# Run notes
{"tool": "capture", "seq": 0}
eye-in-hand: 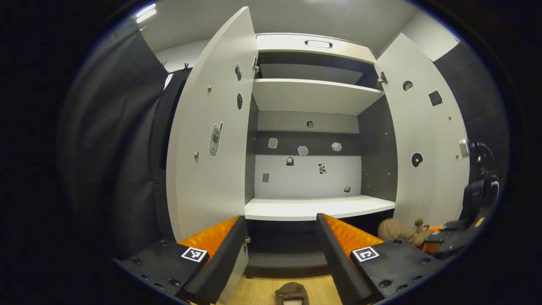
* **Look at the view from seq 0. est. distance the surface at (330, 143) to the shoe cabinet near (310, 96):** 30.3 cm
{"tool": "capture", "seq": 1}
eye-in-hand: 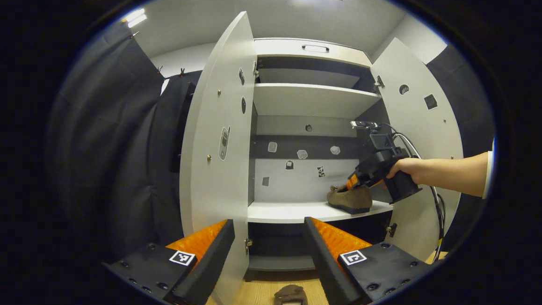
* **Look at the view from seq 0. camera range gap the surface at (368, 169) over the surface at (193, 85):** 45.6 cm
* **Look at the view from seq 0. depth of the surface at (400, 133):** 36.3 cm
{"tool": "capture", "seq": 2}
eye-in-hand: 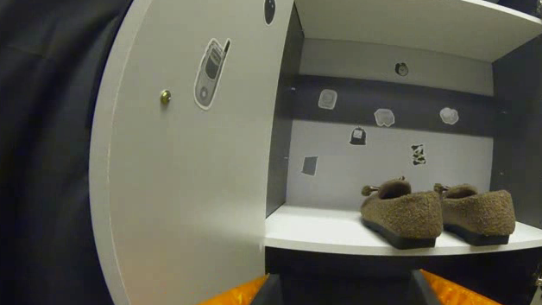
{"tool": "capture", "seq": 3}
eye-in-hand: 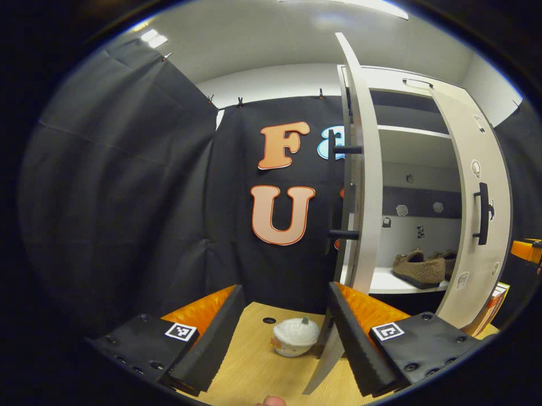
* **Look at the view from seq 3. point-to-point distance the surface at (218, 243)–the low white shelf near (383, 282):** 78.9 cm
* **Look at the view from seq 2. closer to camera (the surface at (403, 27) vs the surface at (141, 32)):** the surface at (141, 32)
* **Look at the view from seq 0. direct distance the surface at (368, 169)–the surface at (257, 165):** 54.3 cm
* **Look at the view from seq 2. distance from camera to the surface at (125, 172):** 12.5 cm
